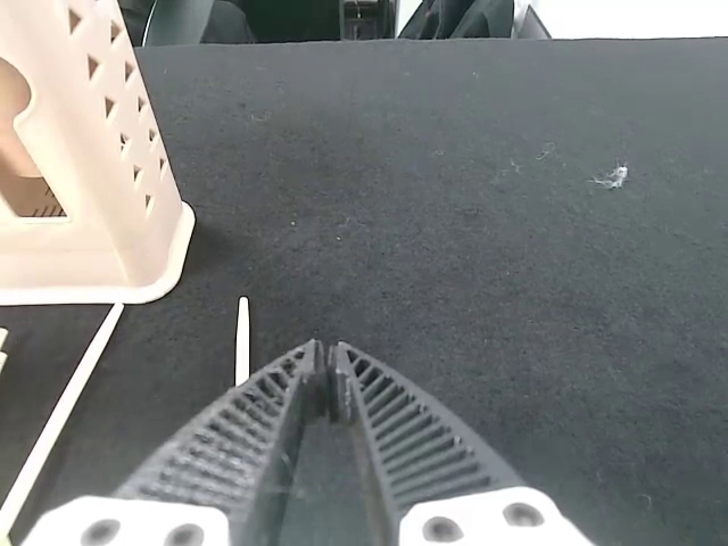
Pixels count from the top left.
In the real scene, the spot at (x=32, y=311) and the spot at (x=418, y=54) are separated by 281 millimeters, point to point.
The camera is separated from the spot at (x=389, y=269) by 247 millimeters.
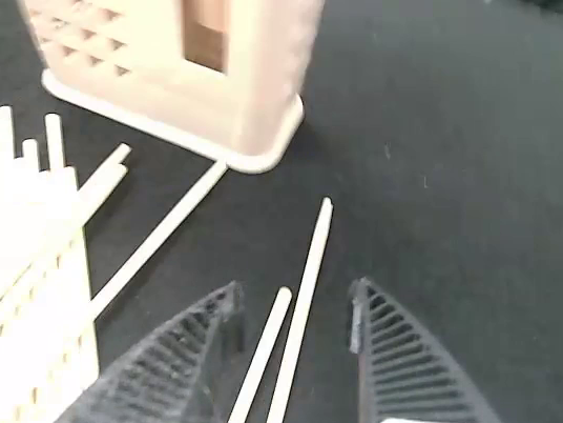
In the real scene, the spot at (x=39, y=385) and the spot at (x=176, y=27) are separated by 148 millimeters, point to point.
The camera is separated from the spot at (x=159, y=23) by 194 millimeters.
